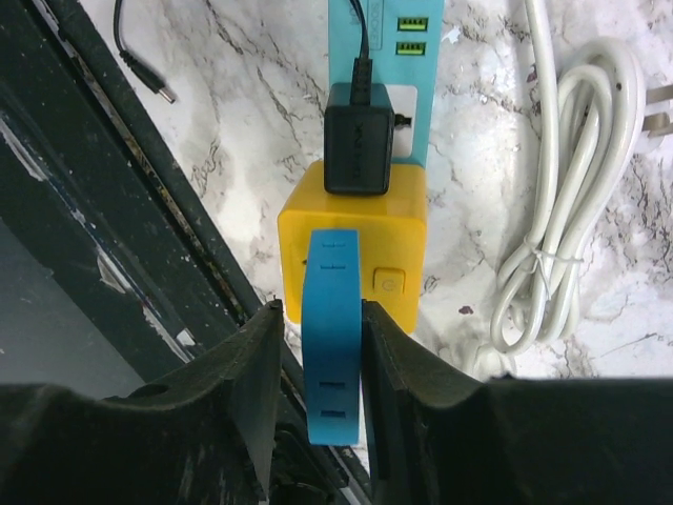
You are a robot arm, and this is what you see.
Checking: how far is the surface at (448, 97) from my camera right now? [mm]
Answer:
215 mm
Please tell me whether the surface at (380, 436) or the surface at (326, 37) is farther from the camera.
Answer:
the surface at (326, 37)
camera to the surface at (582, 29) distance pls
[mm]
Answer:
191 mm
depth of the surface at (467, 107)
[mm]
Answer:
217 mm
Can you tell how far the surface at (476, 261) is from the camera? [mm]
Answer:
264 mm
Depth to the surface at (355, 238), please. [mm]
Answer:
147 mm
What's the straight distance from the surface at (467, 107) over to the surface at (380, 436)? [mm]
Answer:
184 mm
How far would I have to move to get from the surface at (355, 238) to the surface at (476, 261) in a straight line? [mm]
Answer:
143 mm
